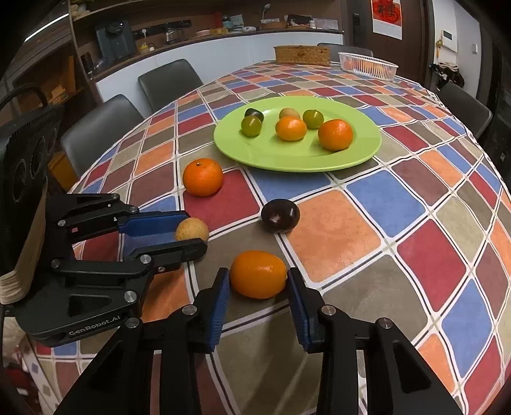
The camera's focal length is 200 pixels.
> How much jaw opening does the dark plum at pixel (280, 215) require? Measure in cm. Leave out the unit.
2.9
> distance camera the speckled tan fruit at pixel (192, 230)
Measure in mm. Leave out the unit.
141
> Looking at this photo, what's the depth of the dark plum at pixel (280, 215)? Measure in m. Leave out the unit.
0.140
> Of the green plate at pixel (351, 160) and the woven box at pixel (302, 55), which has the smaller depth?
green plate
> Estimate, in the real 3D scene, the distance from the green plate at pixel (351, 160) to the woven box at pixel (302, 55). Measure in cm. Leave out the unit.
82.7
